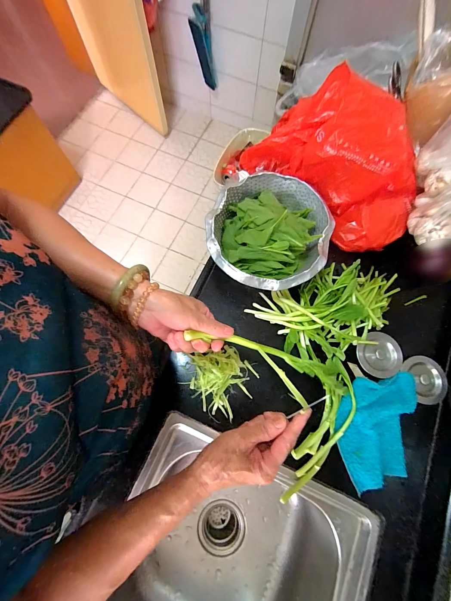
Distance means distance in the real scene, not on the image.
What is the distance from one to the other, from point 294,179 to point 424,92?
265mm

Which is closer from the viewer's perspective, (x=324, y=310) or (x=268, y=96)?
(x=324, y=310)

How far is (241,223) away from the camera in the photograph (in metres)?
0.509

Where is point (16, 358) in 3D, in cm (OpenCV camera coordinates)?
(-14.5, 4.0, 17.6)

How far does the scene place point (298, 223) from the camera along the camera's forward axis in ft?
1.612

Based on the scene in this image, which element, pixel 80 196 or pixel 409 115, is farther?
pixel 80 196

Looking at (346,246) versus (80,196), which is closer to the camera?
(346,246)

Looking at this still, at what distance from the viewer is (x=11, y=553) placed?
15.1 centimetres

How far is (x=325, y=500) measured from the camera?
1.501 ft

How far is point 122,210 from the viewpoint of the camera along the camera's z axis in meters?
1.594

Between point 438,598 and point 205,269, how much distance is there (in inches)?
25.19

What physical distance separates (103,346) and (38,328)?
0.090 m

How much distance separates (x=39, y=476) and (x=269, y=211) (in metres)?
0.461

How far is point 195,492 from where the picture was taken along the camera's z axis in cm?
29.0

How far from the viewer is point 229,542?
2.000 ft

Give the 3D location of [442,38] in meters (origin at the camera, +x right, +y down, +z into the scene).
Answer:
(0.343, -0.414, 0.402)

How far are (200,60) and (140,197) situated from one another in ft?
2.664

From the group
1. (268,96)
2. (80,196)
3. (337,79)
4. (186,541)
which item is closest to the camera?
(337,79)

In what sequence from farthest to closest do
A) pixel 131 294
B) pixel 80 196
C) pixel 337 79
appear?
pixel 80 196 > pixel 337 79 > pixel 131 294

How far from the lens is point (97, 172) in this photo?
1674 millimetres

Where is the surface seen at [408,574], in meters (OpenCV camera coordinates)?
(0.293, 0.441, 0.408)

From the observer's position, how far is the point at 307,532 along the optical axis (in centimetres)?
59.5

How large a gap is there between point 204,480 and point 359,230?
508 millimetres
